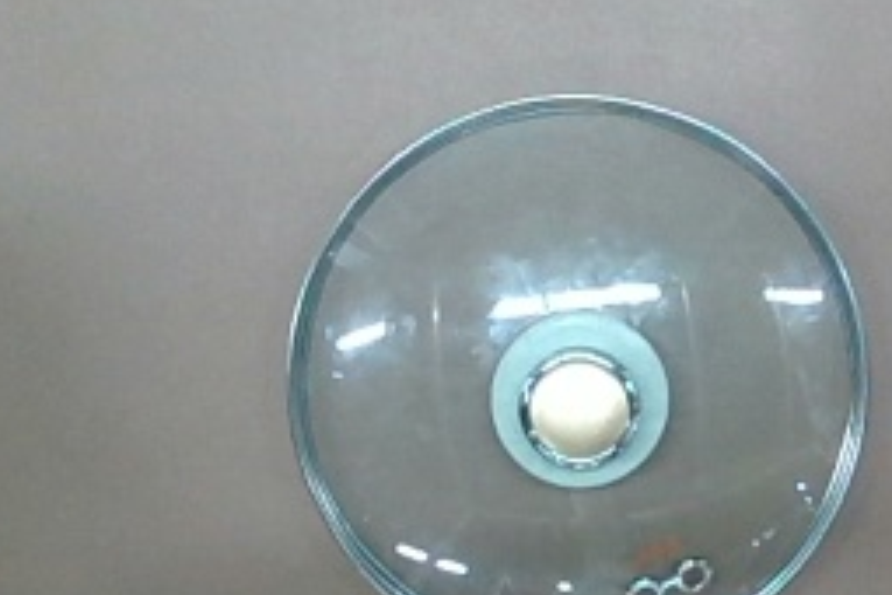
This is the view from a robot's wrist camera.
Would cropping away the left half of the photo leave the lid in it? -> yes
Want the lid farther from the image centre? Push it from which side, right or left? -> left
